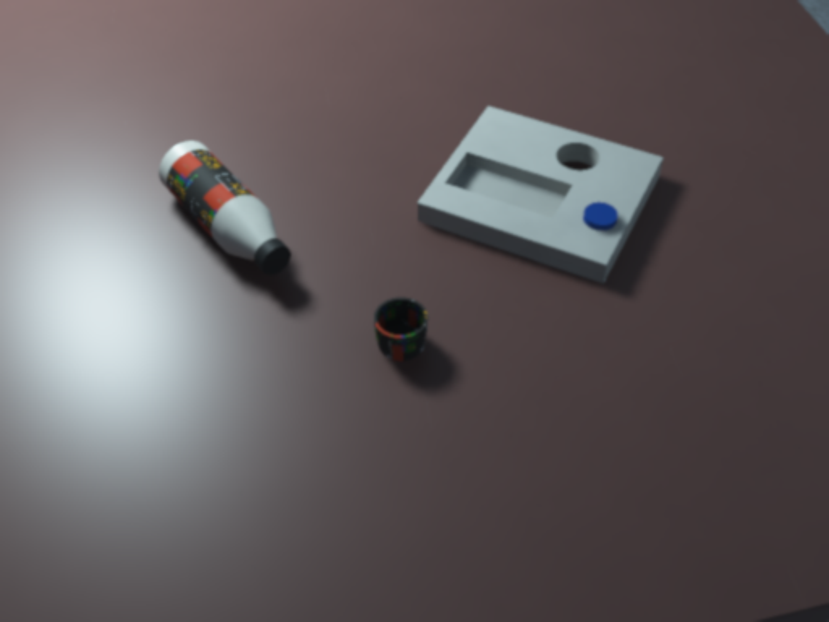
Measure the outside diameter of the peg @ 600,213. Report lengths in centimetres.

3.1

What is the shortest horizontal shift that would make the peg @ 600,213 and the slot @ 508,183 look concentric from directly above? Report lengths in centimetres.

9.4

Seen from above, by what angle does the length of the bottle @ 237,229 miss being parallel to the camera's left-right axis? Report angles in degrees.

52

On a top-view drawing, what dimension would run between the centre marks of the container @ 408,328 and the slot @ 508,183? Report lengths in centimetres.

20.2

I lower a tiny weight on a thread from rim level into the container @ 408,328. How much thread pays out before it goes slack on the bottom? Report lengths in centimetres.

2.9

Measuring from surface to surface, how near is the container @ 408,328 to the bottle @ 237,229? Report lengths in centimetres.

10.4

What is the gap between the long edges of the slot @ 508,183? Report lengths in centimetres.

5.1

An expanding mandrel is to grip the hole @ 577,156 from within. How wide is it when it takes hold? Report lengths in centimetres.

4.2

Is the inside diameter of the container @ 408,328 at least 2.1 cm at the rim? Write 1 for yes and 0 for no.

1

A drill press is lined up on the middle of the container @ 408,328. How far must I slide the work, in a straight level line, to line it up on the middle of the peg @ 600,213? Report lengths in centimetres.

21.9

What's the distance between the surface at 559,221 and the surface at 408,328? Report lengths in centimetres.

17.7

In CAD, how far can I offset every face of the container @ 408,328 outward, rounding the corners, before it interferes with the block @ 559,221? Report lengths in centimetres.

11.9

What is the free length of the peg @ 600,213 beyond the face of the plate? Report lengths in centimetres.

0.7

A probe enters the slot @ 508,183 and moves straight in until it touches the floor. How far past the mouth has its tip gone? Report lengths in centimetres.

1.6

